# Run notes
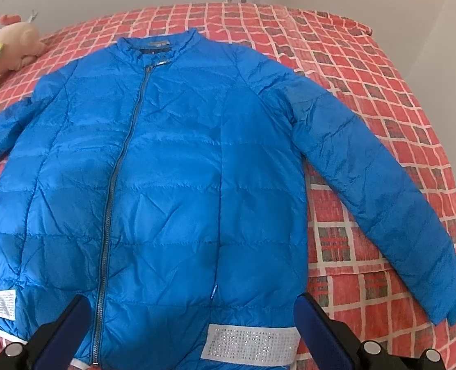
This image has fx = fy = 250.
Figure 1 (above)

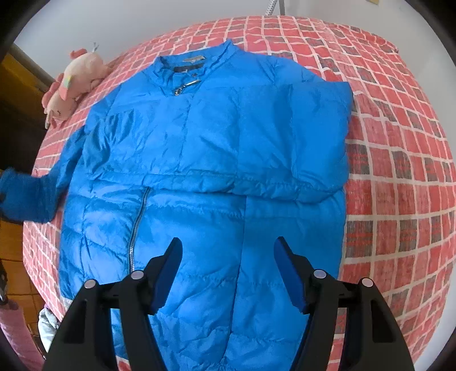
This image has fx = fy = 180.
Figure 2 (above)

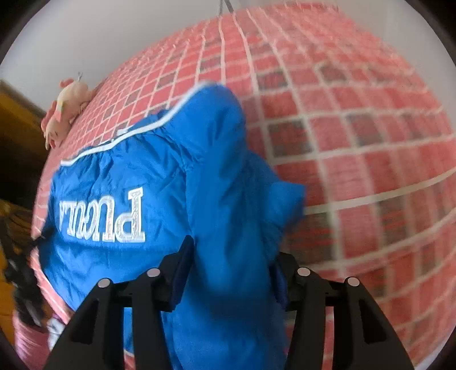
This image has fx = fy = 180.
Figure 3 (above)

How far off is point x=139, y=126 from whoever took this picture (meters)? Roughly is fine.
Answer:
0.18m
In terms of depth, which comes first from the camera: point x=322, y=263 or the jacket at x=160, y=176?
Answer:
Point x=322, y=263
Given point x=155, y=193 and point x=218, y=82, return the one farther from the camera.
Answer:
Point x=218, y=82
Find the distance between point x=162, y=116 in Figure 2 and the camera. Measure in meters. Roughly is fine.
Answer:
0.22m
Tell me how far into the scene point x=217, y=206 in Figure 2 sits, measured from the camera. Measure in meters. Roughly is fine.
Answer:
0.18m
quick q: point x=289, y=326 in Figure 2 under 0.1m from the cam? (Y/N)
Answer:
N
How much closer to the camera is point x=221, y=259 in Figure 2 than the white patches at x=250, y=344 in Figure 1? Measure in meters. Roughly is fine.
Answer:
0.05m
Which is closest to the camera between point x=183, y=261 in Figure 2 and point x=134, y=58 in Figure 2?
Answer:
Point x=183, y=261 in Figure 2
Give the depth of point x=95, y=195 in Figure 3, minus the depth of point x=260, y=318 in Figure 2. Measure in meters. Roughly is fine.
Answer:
0.04m
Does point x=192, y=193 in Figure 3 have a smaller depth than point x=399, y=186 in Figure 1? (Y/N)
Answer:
Y
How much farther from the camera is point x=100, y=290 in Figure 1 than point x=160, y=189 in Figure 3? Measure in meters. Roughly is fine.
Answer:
0.08m
